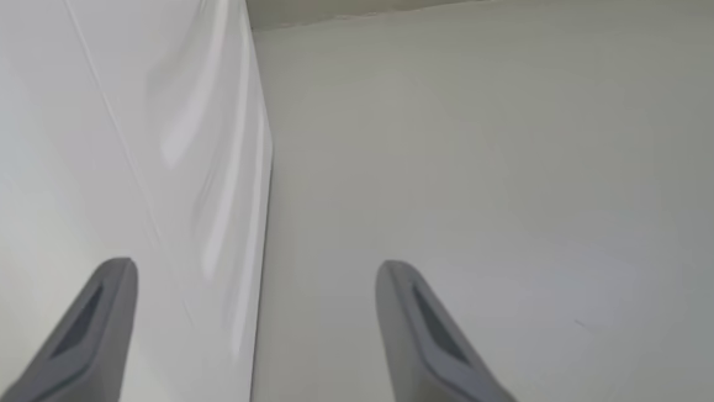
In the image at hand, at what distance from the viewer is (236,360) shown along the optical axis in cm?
47.1

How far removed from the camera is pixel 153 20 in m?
0.33

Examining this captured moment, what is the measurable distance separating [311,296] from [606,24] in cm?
63.5

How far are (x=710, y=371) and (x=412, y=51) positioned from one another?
0.61 meters

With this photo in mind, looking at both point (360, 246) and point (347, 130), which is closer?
point (360, 246)

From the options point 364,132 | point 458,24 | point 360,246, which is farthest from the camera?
point 458,24

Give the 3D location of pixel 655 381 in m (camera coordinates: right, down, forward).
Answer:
(0.224, 0.139, 0.500)

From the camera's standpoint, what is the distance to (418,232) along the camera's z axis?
0.66 metres

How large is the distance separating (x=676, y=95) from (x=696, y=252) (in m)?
0.27

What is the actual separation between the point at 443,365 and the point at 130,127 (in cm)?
23.5

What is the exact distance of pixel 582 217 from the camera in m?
0.65

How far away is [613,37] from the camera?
92.1 centimetres

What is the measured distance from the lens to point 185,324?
13.35 inches

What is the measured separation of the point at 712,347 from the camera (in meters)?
0.52

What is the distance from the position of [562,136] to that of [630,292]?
0.799 ft

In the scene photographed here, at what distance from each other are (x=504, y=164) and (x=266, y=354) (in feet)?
1.17

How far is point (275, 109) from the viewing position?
895mm

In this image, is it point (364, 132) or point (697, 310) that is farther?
point (364, 132)

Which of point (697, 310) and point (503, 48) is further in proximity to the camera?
point (503, 48)

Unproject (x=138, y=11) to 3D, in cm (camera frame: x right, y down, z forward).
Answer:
(-11.2, -9.8, 30.3)

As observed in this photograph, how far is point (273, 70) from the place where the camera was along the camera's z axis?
38.76 inches

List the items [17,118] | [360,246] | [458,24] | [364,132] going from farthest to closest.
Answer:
1. [458,24]
2. [364,132]
3. [360,246]
4. [17,118]

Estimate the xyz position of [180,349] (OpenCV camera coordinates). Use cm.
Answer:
(-9.9, 8.5, 33.0)
